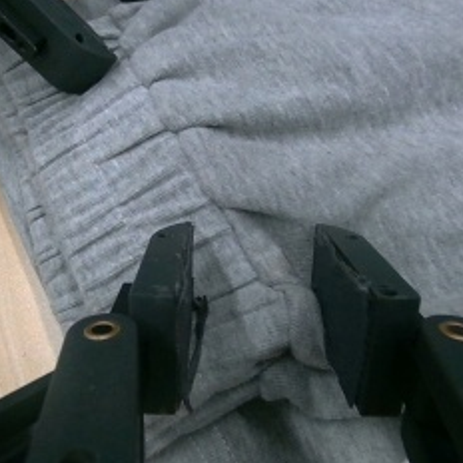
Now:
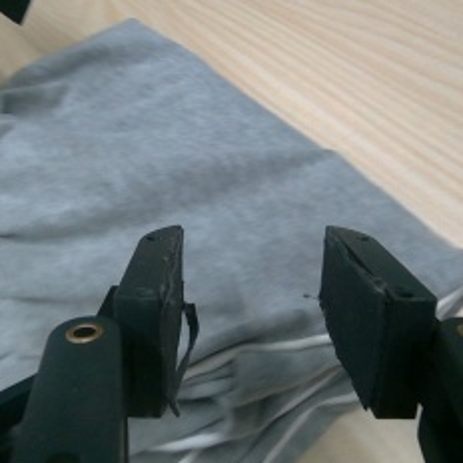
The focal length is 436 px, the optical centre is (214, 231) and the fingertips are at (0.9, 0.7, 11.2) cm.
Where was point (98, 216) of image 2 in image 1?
[334, 108]
